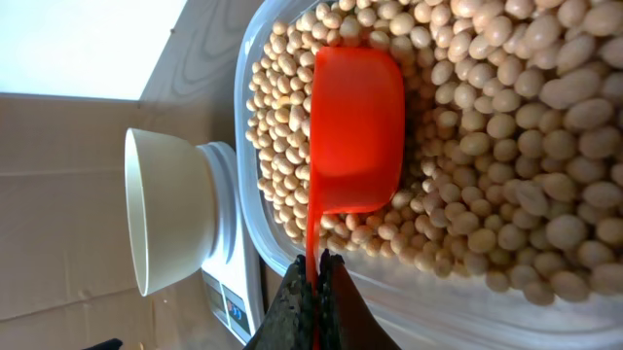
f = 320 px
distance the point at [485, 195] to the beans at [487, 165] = 0.8 cm
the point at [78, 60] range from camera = 69.1 cm
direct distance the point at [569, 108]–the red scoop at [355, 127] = 5.1 cm
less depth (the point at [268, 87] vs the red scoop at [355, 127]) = The red scoop at [355, 127]
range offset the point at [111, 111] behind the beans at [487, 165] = 89.6 cm
